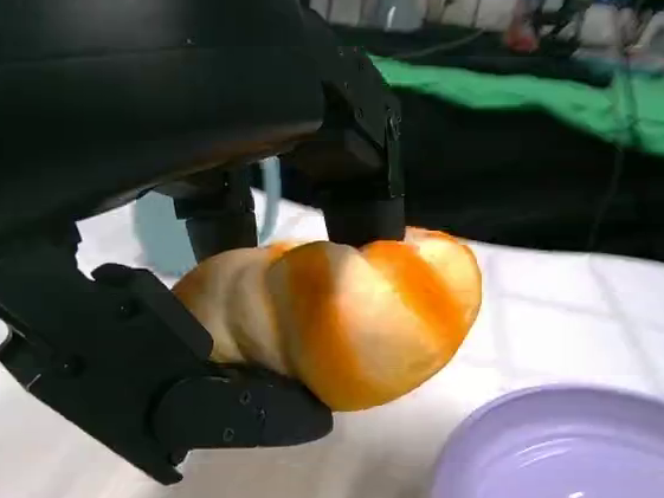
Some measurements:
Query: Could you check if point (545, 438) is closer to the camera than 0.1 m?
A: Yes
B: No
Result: B
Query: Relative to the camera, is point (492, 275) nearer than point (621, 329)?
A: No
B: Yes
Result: A
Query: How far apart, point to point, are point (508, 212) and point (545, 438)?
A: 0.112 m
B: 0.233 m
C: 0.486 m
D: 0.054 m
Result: C
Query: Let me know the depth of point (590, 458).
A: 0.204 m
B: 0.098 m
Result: A
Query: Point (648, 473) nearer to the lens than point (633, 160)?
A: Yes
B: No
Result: A
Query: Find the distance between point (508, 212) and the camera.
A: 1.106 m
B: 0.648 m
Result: B
